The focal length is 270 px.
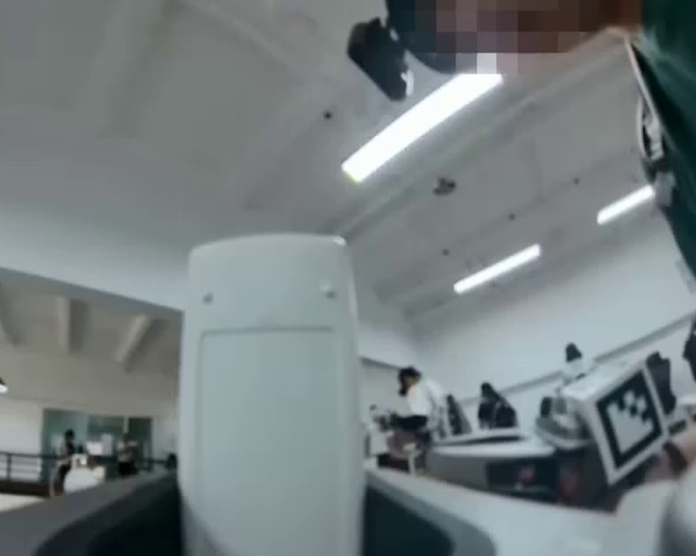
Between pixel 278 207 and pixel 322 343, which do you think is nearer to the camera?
pixel 322 343

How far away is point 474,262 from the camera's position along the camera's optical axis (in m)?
4.235

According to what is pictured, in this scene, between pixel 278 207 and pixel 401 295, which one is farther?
pixel 401 295

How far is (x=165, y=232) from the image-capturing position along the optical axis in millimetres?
1760

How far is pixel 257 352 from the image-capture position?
0.074 metres

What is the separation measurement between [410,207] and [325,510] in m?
3.268

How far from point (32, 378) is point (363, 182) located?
22.078 feet

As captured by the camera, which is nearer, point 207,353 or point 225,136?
point 207,353

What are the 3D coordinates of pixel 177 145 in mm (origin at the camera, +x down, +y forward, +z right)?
(-1305, 2073, -1438)

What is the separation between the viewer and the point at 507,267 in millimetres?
3626

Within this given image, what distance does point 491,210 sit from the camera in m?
3.610

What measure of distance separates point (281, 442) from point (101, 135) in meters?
2.936

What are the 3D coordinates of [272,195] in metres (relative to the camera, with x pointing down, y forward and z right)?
(-0.915, 2.819, -0.761)

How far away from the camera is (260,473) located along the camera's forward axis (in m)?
0.059

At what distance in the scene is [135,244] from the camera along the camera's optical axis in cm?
149.4

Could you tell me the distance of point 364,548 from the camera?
0.060 m

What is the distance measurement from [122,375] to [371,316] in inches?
217.22

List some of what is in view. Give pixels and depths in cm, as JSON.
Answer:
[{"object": "remote control", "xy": [269, 456], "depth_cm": 6.2}]
